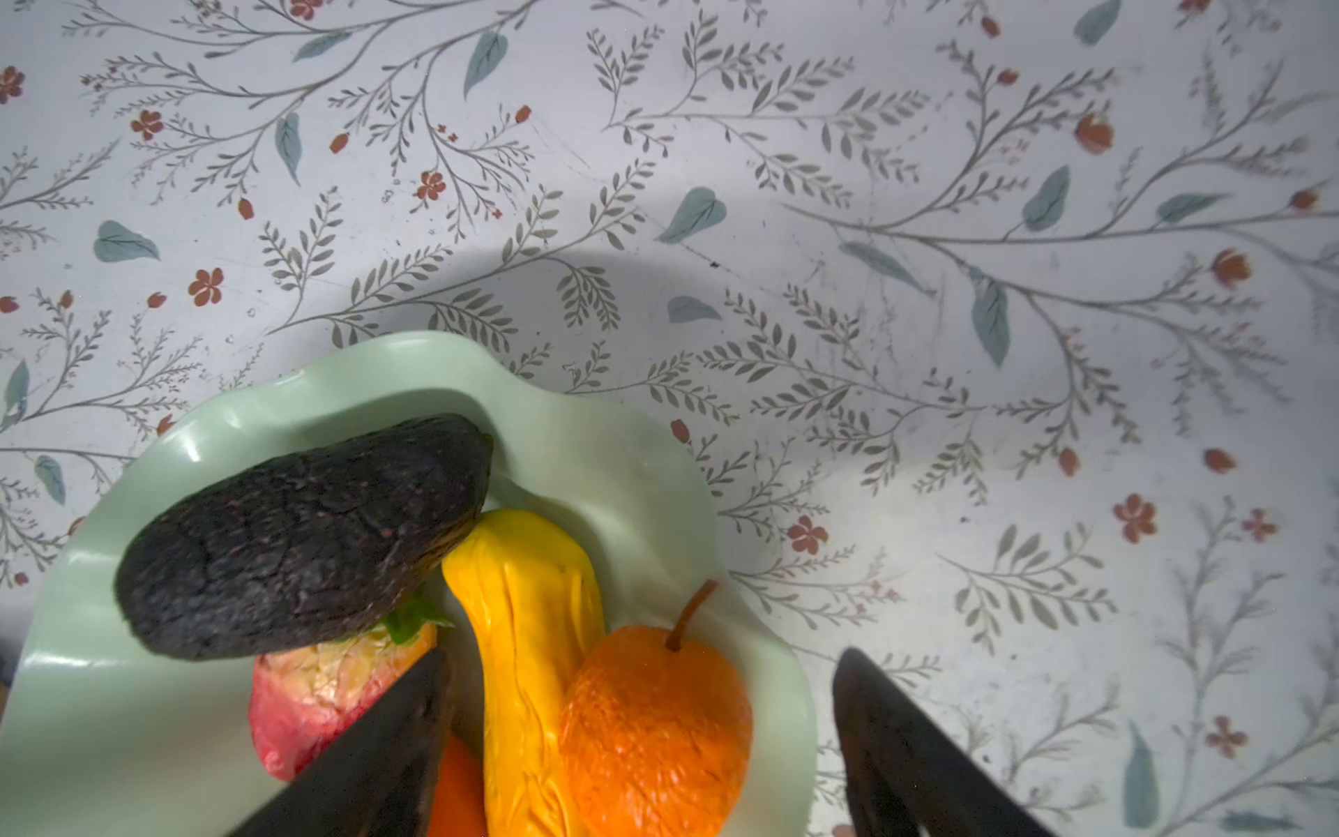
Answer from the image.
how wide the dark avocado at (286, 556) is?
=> 47 millimetres
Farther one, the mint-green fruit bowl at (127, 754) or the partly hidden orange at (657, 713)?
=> the mint-green fruit bowl
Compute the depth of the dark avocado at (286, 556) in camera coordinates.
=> 112 millimetres
